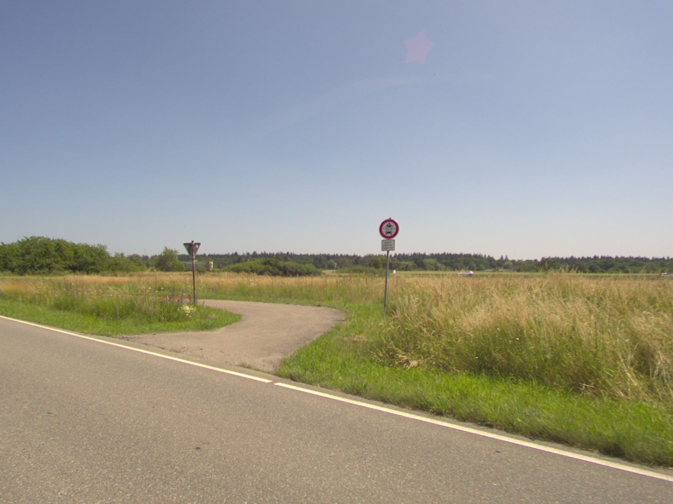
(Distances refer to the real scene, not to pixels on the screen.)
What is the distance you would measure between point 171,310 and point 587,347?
10.3 m

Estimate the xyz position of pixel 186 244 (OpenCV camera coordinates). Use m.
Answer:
(-4.67, -0.22, 13.74)

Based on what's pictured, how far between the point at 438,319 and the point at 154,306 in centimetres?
852

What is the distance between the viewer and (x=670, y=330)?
656 cm

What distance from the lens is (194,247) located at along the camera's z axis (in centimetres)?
1383

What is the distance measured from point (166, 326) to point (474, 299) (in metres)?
8.12

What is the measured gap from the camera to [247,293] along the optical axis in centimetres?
2240

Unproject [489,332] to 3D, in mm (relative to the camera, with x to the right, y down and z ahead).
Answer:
(2393, 1243, 7329)

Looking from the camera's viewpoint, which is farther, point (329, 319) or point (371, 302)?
point (371, 302)

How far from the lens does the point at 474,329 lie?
7064mm

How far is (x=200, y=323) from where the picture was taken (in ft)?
41.0

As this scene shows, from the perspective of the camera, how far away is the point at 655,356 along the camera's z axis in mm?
6350

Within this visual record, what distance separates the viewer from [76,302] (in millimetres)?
15004

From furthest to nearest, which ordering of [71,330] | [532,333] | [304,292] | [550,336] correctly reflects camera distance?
1. [304,292]
2. [71,330]
3. [532,333]
4. [550,336]

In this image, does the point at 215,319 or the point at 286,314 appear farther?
the point at 286,314

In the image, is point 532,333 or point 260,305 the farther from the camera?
point 260,305

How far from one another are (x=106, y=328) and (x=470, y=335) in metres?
9.04

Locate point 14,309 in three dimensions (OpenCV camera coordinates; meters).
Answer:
(-11.80, 2.05, 15.71)

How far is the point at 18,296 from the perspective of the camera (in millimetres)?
18333

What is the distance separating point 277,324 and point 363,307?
4.94 metres

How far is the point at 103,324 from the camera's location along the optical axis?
1249cm

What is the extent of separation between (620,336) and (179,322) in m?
10.4

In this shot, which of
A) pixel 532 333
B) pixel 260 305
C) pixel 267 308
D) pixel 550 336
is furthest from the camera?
pixel 260 305
